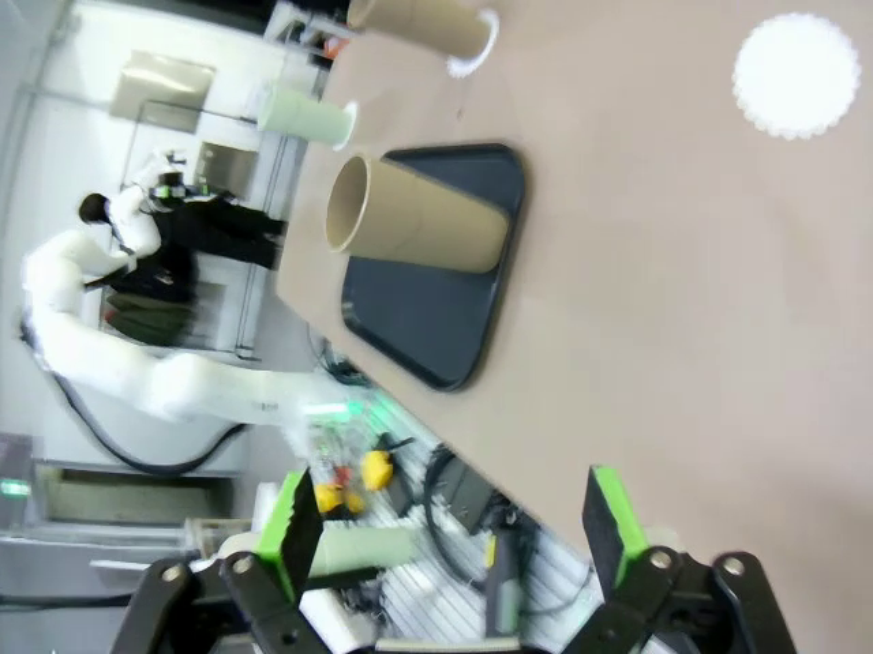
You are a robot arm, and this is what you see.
- What is the depth value of the brown cup located at column 389, row 214? A rough figure will do.
- ~15 inches
- From end to end, how long is the brown cup located at column 389, row 214? A rough figure will do.
- ~7 inches
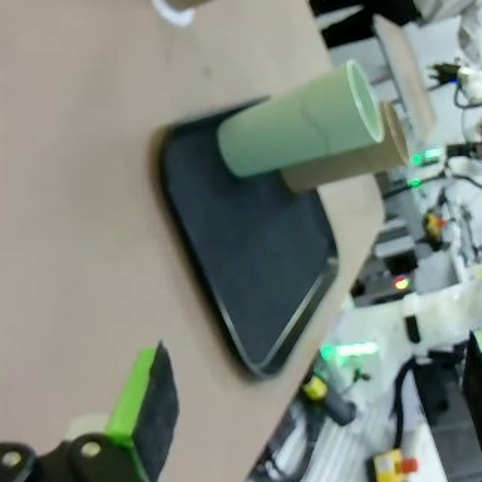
- What is the depth value of the black tray? A rough figure will do.
- ~23 inches
- From end to end, how long is the mint cup located at column 329, row 118? A rough figure will do.
- ~7 inches
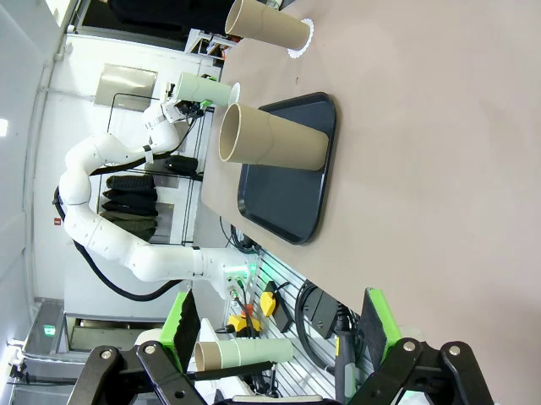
- What is the depth value of the cup located at column 256, row 137? A rough figure will do.
- ~16 inches
- From end to end, how long is the cup located at column 256, row 137? A rough figure will do.
- ~7 inches
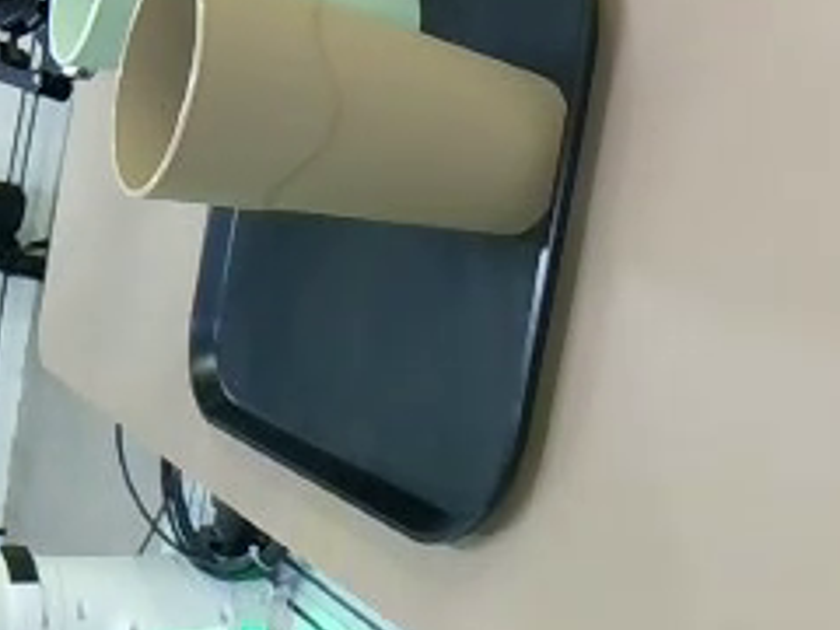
- What is the depth value of the cup located at column 267, row 96? A rough figure will do.
- ~16 inches
